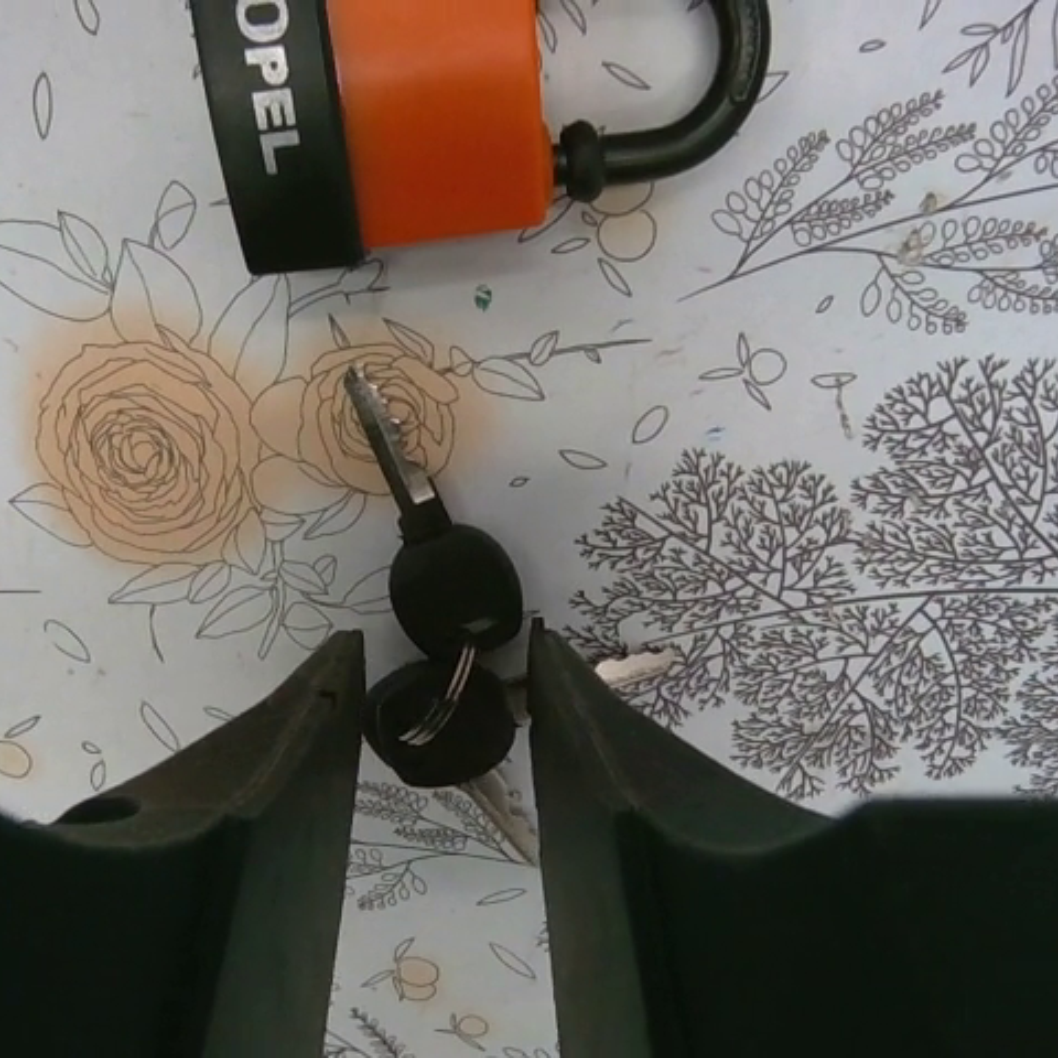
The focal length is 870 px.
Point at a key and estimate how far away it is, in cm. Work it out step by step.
Location: (439, 721)
Edges: (422, 663), (454, 784)
Apparent size = √((454 − 422)² + (784 − 663)²) = 125 px
True size ≈ 2.3 cm
Distance from the camera = focal length × true size / apparent size = 870 × 2.3 / 125 = 16.0 cm
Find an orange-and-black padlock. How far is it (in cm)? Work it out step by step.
Location: (375, 122)
Edges: (217, 137), (730, 137)
Apparent size = 730 − 217 = 513 px
True size ≈ 6.7 cm
Distance from the camera = focal length × true size / apparent size = 870 × 6.7 / 513 = 11.4 cm
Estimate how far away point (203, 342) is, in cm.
14.1
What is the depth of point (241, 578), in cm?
15.7
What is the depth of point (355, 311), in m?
0.137
